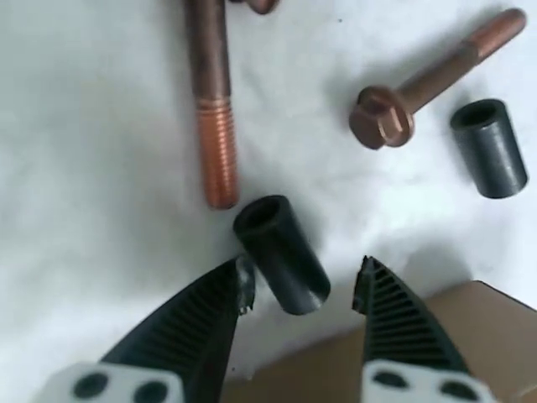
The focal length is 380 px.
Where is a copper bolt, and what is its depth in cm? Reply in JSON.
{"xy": [209, 108], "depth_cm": 9.7}
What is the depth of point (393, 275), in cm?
11.4
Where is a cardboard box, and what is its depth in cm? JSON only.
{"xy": [470, 319], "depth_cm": 14.6}
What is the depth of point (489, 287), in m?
0.163
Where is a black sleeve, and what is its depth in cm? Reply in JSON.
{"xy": [282, 252], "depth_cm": 11.1}
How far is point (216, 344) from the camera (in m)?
0.096
